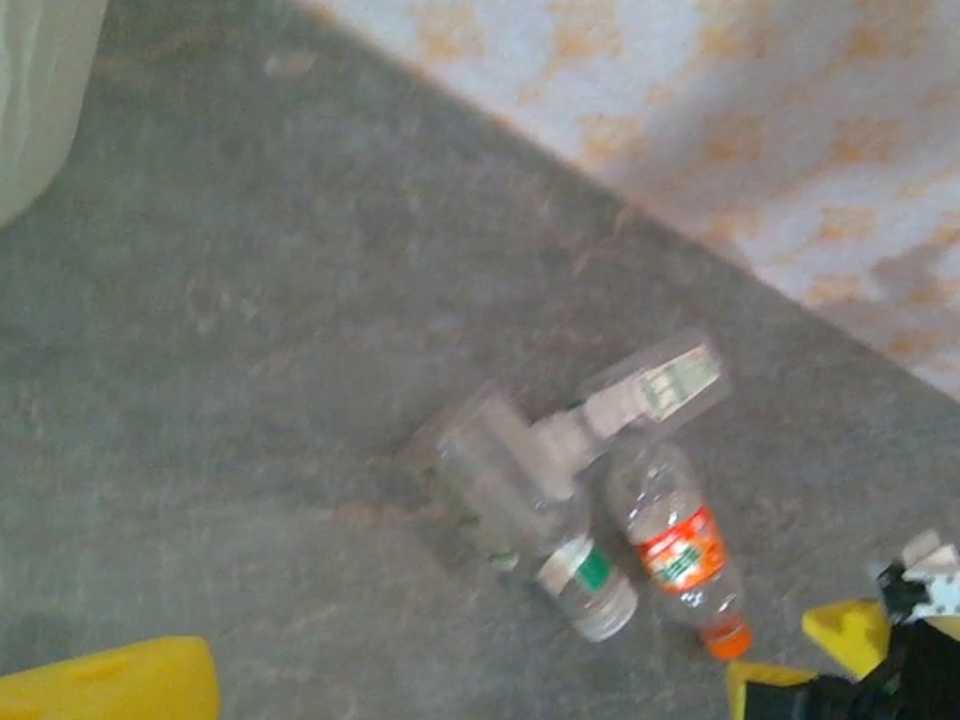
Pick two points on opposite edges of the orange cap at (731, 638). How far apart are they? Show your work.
Actual span: about 3.2 cm
Opposite edges: (708, 648), (751, 630)
Span in pixels = sqrt((751 - 708)^2 + (648 - 630)^2) = 47 px
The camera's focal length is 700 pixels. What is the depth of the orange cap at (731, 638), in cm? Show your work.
Depth = focal length * actual span / span in pixels = 700 * 3.2 / 47 = 47.7 cm
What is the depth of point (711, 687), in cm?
49.4
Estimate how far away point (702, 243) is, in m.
0.632
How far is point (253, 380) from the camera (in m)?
0.368
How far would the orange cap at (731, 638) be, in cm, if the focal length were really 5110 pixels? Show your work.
Depth = focal length * actual span / span in pixels = 5110 * 3.2 / 47 = 347.9 cm
